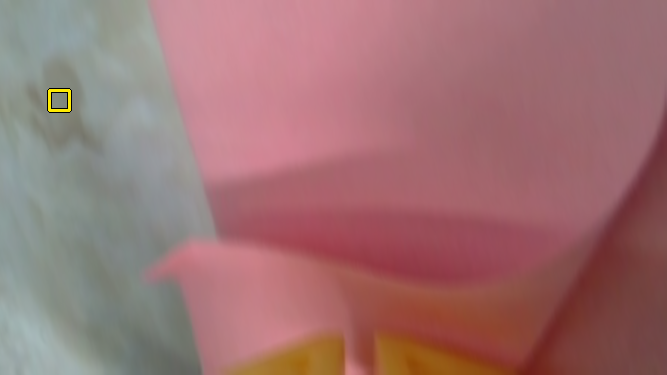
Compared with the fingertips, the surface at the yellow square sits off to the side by 8.5 cm to the left.
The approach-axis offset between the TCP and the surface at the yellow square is 8.4 cm.
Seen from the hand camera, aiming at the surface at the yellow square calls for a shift up.
